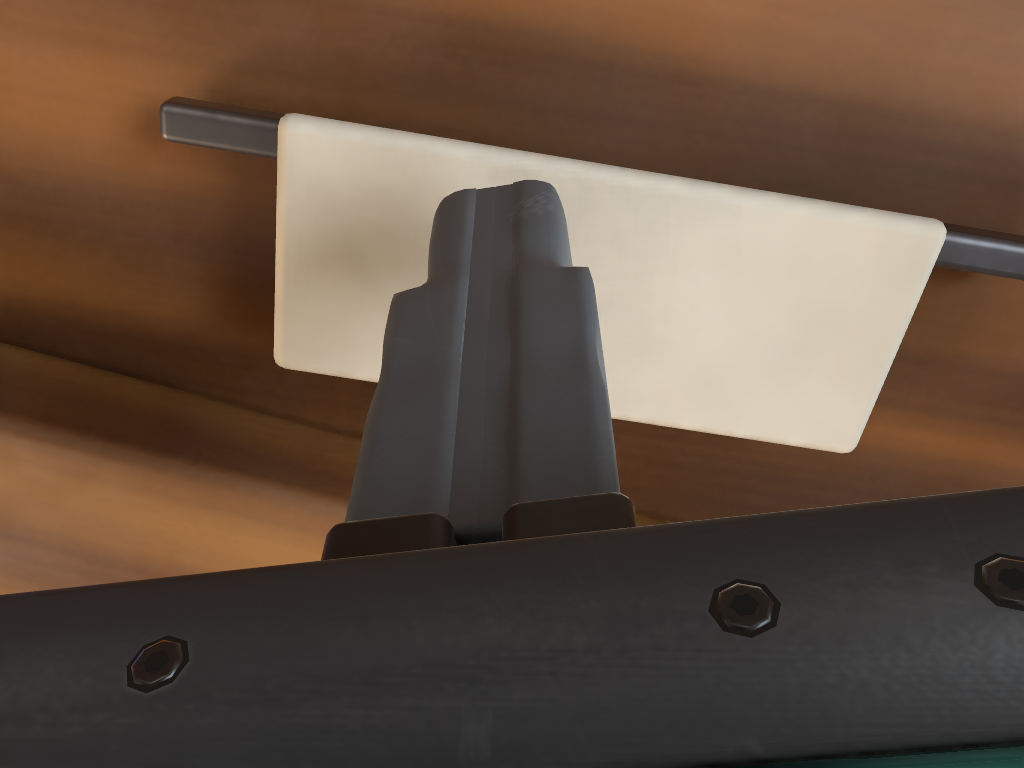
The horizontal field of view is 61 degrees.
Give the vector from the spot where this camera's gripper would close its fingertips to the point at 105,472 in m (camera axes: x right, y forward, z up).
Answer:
(-0.088, 0.038, -0.041)

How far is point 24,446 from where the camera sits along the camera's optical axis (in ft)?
0.616

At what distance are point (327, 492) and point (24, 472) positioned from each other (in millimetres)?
65

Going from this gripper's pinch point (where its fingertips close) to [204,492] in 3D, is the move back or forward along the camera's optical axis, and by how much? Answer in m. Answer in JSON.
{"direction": "forward", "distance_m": 0.040}

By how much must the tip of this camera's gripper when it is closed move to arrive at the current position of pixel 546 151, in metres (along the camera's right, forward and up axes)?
(0.008, 0.030, 0.026)

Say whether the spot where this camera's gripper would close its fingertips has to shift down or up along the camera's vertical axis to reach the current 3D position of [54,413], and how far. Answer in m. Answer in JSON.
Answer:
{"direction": "down", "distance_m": 0.028}

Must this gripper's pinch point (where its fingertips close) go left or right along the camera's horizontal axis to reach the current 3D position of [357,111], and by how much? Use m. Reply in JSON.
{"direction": "left", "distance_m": 0.031}

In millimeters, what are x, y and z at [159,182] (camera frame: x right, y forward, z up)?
(-76, 188, 43)

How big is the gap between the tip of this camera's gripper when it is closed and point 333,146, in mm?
41

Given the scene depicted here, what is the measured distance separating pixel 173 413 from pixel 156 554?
3.3 centimetres

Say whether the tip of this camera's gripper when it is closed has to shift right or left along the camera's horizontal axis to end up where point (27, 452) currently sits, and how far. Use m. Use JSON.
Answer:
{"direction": "left", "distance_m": 0.104}

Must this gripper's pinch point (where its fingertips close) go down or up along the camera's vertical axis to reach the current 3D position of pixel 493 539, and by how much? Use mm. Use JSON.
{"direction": "down", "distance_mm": 37}

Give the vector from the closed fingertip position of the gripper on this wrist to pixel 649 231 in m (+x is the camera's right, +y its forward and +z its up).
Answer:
(0.027, 0.018, 0.008)

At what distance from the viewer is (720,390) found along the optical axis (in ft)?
0.613

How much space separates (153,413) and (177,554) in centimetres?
3.3

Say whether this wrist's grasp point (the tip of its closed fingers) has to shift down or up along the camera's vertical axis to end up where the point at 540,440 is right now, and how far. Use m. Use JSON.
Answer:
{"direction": "down", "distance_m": 0.028}

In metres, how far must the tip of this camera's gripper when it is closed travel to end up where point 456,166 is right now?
0.025

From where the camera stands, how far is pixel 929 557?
0.062m

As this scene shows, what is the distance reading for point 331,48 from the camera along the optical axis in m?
0.173

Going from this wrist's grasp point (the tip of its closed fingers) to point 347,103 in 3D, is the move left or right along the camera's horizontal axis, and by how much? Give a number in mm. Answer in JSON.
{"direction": "left", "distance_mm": 33}
